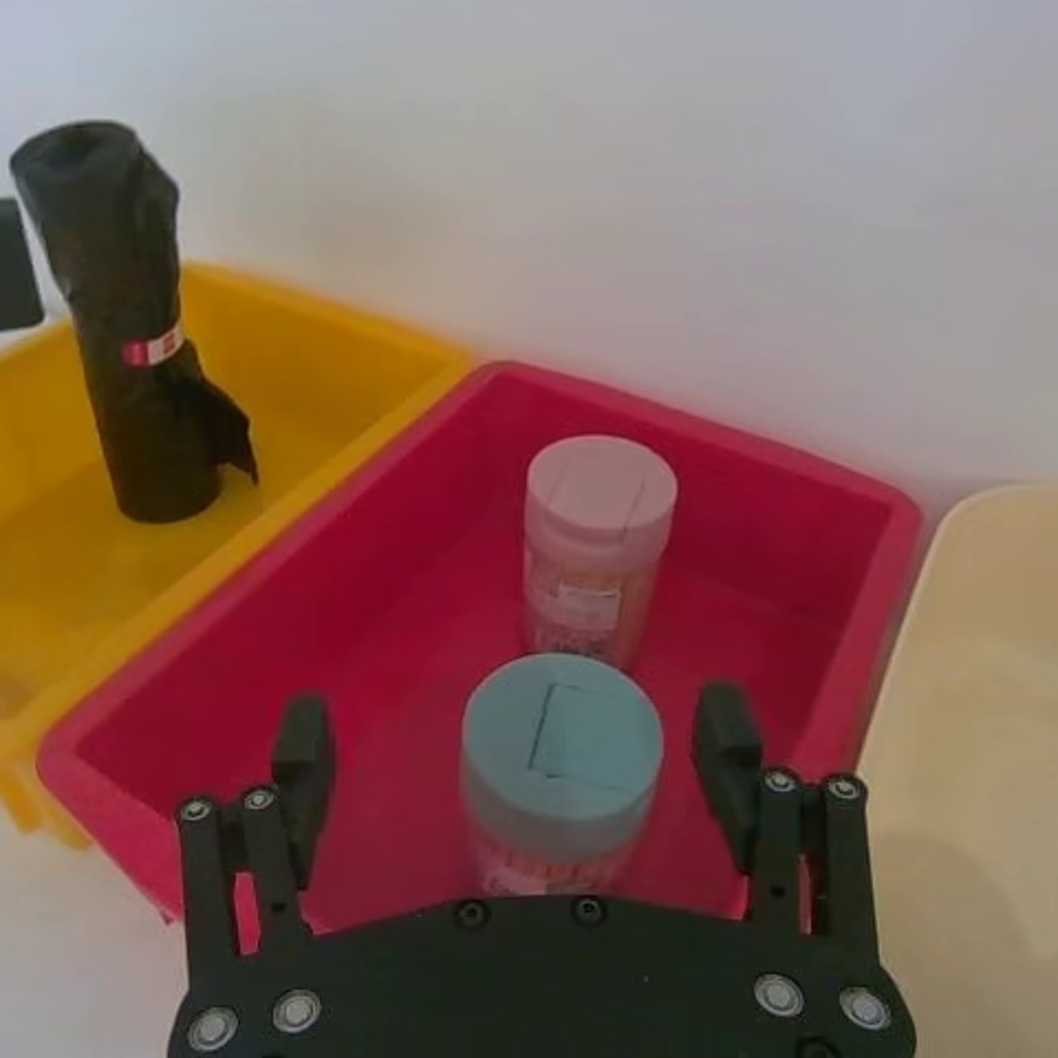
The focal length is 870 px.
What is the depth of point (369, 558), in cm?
32.2
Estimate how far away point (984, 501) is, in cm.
29.8
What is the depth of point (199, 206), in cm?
44.7
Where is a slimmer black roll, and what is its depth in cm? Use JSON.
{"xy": [100, 199], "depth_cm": 29.0}
